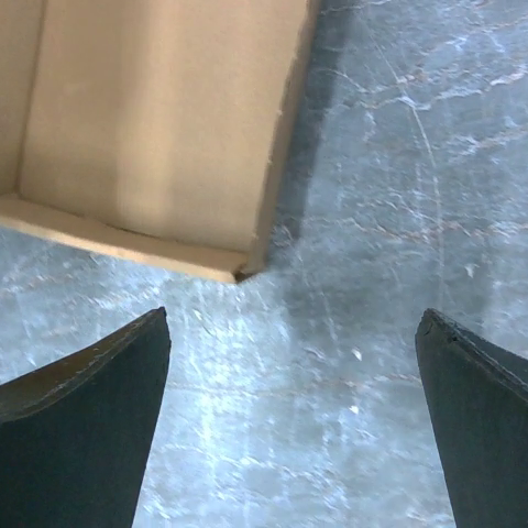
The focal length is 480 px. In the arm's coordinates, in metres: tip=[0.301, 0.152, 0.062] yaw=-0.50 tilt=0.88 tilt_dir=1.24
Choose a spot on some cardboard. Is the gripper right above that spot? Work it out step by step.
Cardboard: at (96, 112)
Where the gripper would land: (318, 302)
Error right in the image ≈ -0.104 m
Error up in the image ≈ 0.086 m
Image right, in the arm's axes = (cos(yaw), sin(yaw)) = (cos(-0.50), sin(-0.50)) = (0.878, -0.479)
Image up, in the arm's axes = (-sin(yaw), cos(yaw)) = (0.479, 0.878)
Move = error right · image right + error up · image up = -0.104 · (0.878, -0.479) + 0.086 · (0.479, 0.878) = (-0.050, 0.125) m
Goal = tip + move = (0.301, 0.152) + (-0.050, 0.125) = (0.251, 0.277) m
Distance to move = √((-0.050)² + 0.125²) = 0.135 m
Lined up (within 0.02 m)? 0.135 ≥ 0.02, so no
